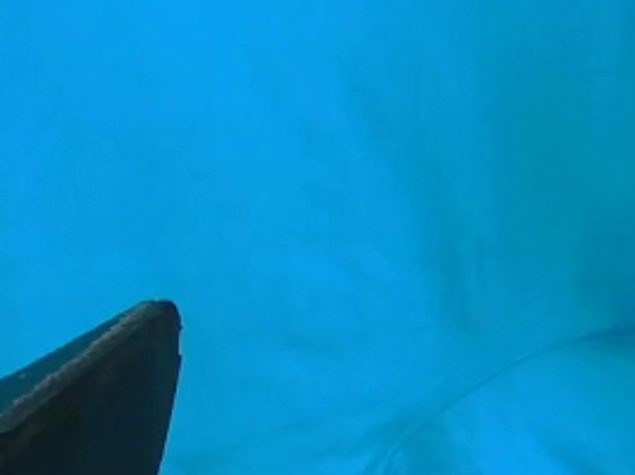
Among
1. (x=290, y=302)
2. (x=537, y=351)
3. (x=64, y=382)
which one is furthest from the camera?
(x=290, y=302)

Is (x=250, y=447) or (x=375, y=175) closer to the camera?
(x=375, y=175)

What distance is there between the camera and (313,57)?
1.031ft

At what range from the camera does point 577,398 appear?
271mm

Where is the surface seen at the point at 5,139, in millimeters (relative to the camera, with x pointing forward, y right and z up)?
(389, -123, 40)

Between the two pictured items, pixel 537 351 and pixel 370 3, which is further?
pixel 370 3

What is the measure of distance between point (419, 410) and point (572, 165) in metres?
0.093

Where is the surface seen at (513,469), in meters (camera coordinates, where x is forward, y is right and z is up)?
(0.282, 0.061, -0.072)

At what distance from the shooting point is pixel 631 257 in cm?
26.0

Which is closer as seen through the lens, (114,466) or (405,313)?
(114,466)

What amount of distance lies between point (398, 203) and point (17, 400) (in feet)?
0.664

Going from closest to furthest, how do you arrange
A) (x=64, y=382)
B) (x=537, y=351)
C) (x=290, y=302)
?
(x=64, y=382) → (x=537, y=351) → (x=290, y=302)

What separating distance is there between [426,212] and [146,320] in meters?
0.166

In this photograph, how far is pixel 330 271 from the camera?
0.314 metres

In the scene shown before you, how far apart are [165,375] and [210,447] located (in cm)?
20.1

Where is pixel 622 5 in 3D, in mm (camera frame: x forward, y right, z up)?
(258, 89, 68)

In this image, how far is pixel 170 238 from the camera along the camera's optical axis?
0.348 m

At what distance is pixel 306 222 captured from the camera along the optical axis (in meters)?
0.318

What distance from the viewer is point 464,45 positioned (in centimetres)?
28.6

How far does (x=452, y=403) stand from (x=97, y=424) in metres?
0.187

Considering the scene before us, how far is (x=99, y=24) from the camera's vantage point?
36.2cm

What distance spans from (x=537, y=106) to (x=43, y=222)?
0.674 feet

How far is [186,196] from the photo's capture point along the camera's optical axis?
0.344 meters
